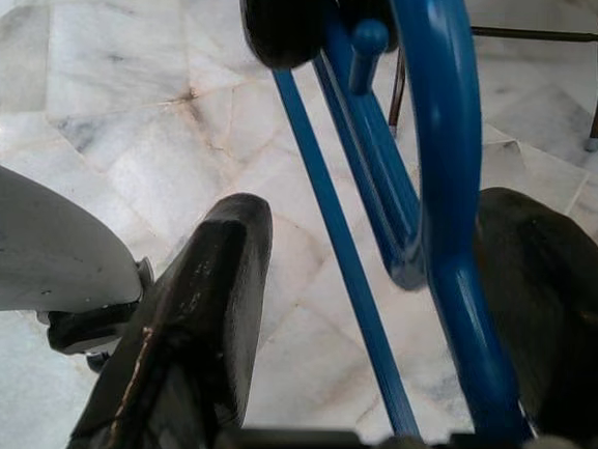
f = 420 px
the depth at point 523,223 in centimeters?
Around 7.3 cm

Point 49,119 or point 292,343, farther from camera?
Point 49,119

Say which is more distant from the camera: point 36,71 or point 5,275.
Point 36,71

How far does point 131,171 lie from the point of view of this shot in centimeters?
Around 86.9 cm

